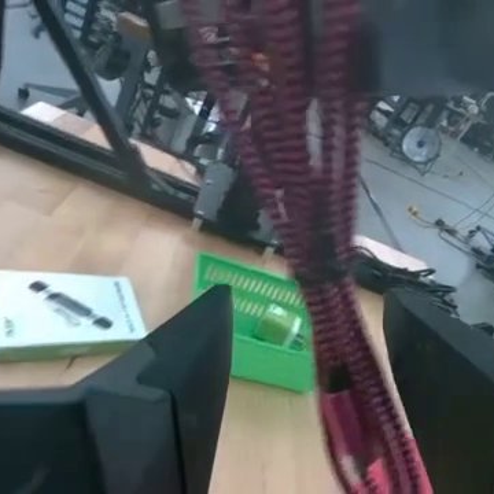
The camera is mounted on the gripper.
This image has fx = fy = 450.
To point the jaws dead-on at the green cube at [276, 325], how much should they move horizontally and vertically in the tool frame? 0.7 centimetres to the left, 18.0 centimetres down.
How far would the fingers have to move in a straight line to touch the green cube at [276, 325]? 34.7 centimetres.
